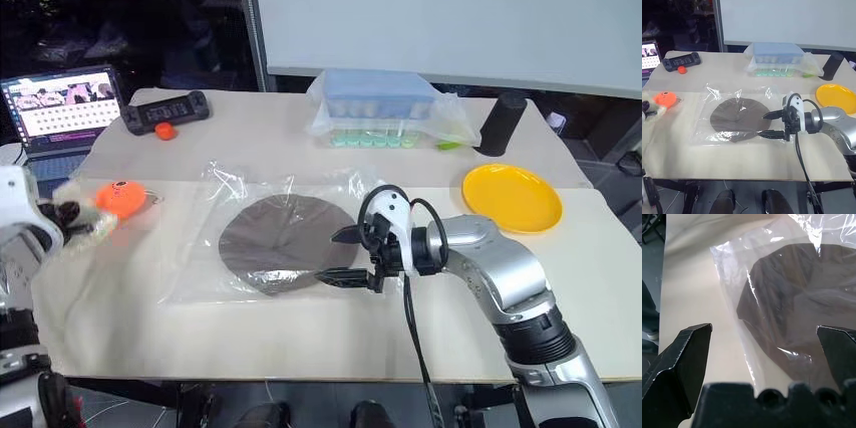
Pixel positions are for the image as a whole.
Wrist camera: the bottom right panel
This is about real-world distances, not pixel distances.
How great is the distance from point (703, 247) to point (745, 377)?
11.50 inches

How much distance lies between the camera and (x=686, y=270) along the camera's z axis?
330mm

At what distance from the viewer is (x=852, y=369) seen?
7.0 centimetres

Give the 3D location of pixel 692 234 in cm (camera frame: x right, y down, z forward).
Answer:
(-13.2, -20.4, 41.3)

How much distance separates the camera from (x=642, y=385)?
2.07 inches

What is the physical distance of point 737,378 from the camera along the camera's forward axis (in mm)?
197

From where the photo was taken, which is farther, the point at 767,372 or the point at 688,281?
the point at 688,281

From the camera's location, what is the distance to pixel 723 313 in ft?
0.825

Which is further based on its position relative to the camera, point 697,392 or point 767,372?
point 767,372

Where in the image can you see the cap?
(802, 294)

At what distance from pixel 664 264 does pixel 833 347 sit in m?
0.361

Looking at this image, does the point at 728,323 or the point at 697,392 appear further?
the point at 728,323

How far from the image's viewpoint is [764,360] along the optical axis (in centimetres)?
20.2

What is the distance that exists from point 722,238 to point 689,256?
8.5 cm

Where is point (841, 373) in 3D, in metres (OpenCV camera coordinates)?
(0.041, 0.023, 0.078)

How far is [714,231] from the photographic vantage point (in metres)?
0.406

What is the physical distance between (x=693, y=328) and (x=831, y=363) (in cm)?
6.9

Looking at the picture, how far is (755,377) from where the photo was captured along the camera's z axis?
0.194 meters
